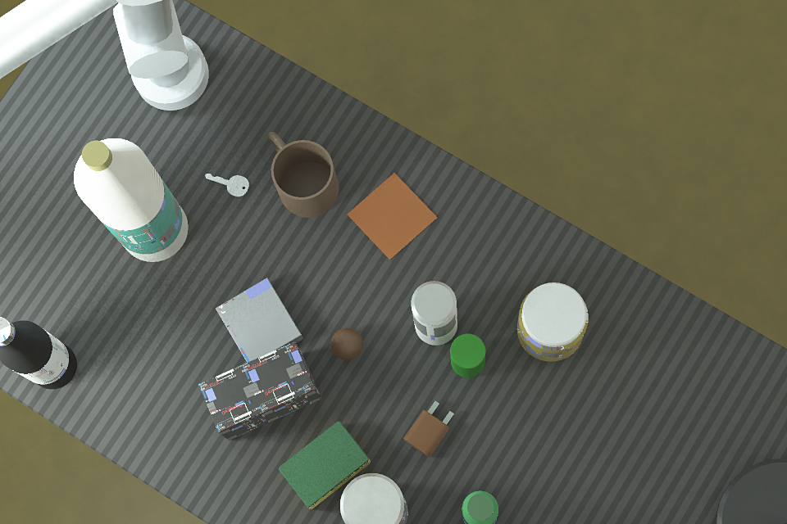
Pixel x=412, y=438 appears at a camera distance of 1.82 meters.
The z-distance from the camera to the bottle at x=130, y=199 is 1.68 meters.
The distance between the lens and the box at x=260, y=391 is 1.78 meters.
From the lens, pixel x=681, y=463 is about 1.82 meters away.
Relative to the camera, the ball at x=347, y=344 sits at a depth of 1.83 meters.
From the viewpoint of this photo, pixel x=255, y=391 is 1.78 meters away.
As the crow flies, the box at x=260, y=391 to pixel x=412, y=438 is 0.20 meters.
